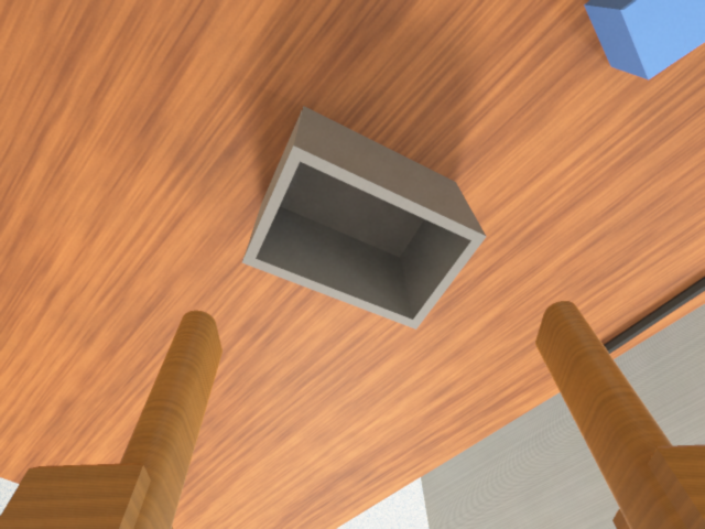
Operator: distance the pencil at (657, 315) and the bin at (359, 226)
[m] Number only.
Robot: 0.210
Operator: Tell me how far into the scene the spot at pixel (521, 353) sits, measured from the camera. [m] Number only.
Robot: 0.323
Operator: Depth estimate for the bin at (359, 226), please. [m] Number only.
Robot: 0.259
Operator: Find the real distance, not the image one, between the spot at pixel (442, 272) and the spot at pixel (65, 96). [m] Number only.
Robot: 0.202
Operator: the camera and the spot at pixel (442, 272) less than 0.09 m apart? Reply YES or NO.
Robot: NO
Operator: need distance the spot at pixel (332, 299) to the spot at pixel (518, 66)
[m] Number only.
Robot: 0.168
